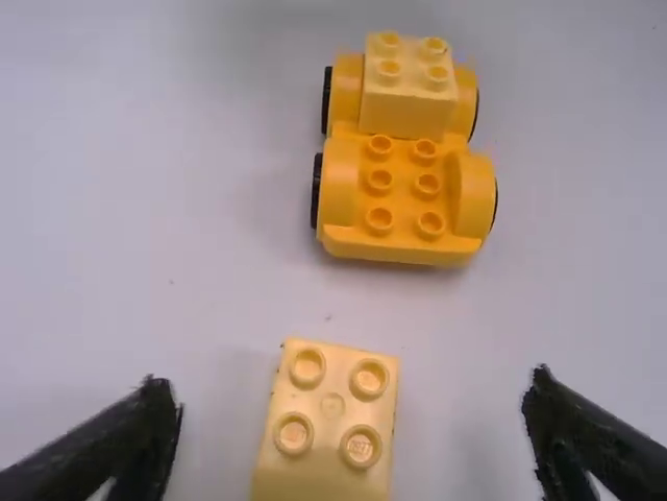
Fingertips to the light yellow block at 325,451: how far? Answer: 1.3 cm.
